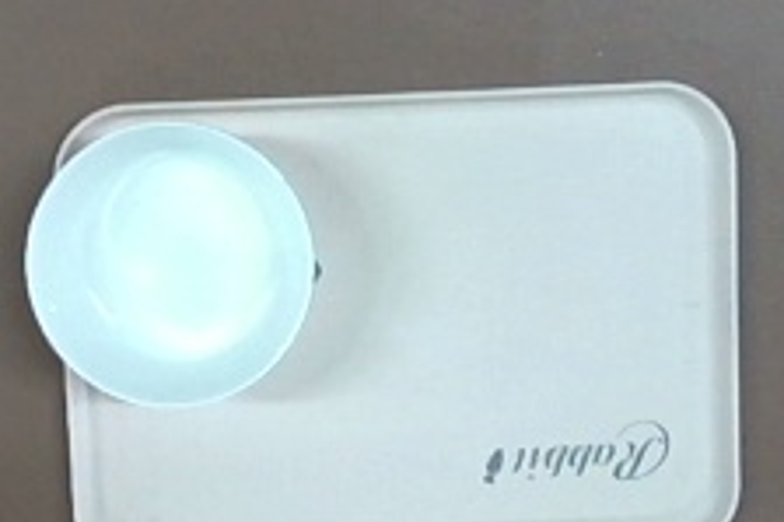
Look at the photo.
**Question:** The tray located at (523, 373) sits toward which compass direction, east or west, if this photo was taken with the camera level and looking north?
**Answer:** East.

**Question:** If the robot grabbed at the view's centre and missed the bowl located at (169, 264), which way should the next attempt move, left or right?
**Answer:** Left.

